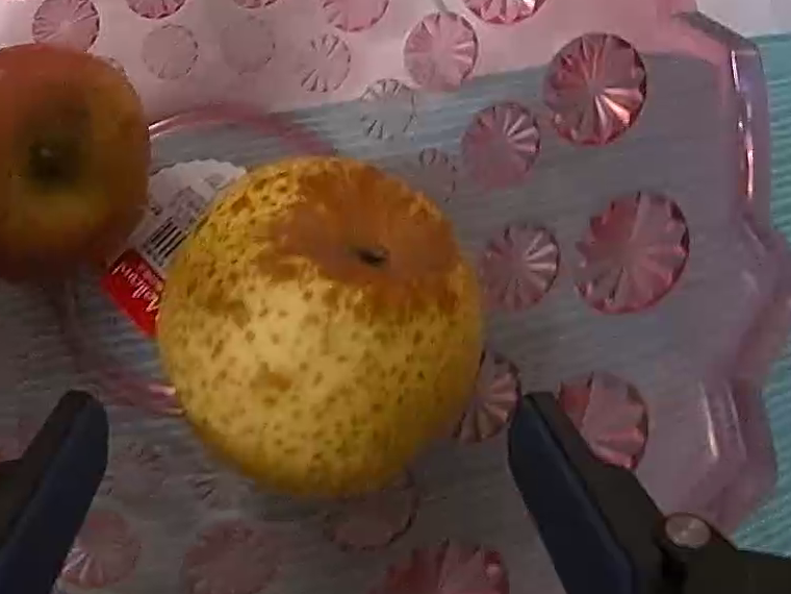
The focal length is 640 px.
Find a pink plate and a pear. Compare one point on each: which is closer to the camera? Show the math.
Pink plate: at (670, 13), depth: about 12.7 cm
Pear: at (322, 325), depth: about 10.2 cm
Compare the depths: 10.2 < 12.7
Answer: pear
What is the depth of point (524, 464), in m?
0.101
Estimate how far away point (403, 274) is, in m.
0.112
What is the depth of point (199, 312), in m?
0.108
